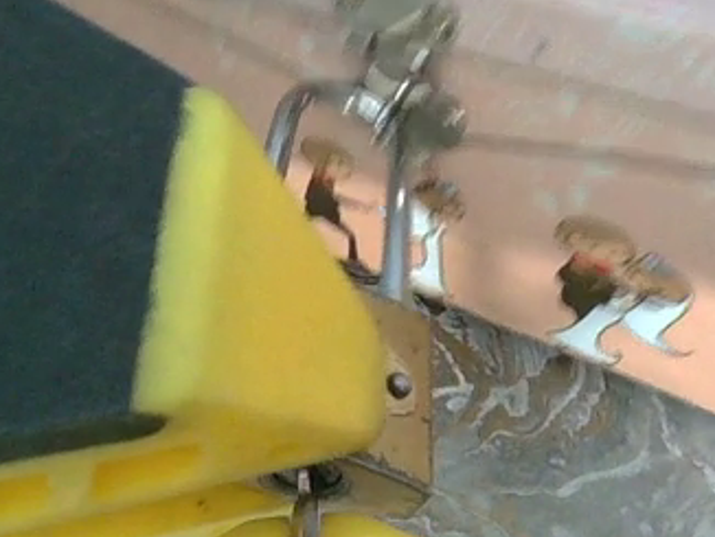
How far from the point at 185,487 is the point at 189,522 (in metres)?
0.014

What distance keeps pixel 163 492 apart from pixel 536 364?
0.386 feet

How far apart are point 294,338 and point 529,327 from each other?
10.5cm

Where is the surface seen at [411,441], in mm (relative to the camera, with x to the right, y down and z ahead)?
(6, 20, 101)

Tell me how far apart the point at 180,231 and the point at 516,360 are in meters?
0.125

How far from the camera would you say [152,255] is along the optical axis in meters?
0.072

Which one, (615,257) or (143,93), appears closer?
(143,93)

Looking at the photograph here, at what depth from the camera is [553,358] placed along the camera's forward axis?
0.613ft

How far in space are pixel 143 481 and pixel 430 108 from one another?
88 mm

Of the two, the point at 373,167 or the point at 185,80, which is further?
the point at 373,167

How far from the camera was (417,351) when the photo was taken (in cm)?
10.7

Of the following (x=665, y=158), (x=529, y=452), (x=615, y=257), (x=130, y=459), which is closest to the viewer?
(x=130, y=459)

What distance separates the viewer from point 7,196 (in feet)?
0.228

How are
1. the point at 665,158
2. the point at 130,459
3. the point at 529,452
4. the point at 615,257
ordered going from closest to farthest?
the point at 130,459
the point at 665,158
the point at 615,257
the point at 529,452

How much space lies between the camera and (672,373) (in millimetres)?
165

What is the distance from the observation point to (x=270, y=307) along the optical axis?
0.265 ft

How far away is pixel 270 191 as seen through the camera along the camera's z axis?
8.6cm

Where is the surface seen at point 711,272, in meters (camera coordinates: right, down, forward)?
(0.057, 0.001, 0.142)

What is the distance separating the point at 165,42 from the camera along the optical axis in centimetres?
17.7

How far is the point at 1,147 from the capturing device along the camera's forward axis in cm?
7.1

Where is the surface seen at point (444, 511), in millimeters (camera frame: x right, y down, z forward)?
(16, 47, 167)

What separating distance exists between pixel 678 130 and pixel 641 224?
0.021m

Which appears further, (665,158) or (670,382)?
(670,382)
